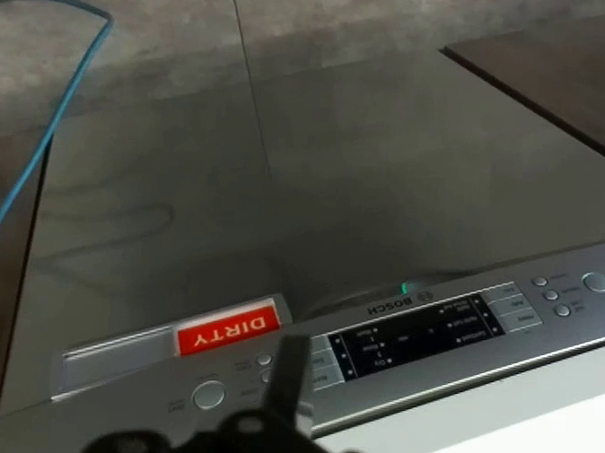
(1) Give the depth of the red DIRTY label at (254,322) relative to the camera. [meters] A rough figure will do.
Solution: 0.51 m
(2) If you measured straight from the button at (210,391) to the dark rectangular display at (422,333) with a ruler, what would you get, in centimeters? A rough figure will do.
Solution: 15 cm
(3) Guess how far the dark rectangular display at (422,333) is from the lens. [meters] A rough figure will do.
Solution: 0.47 m
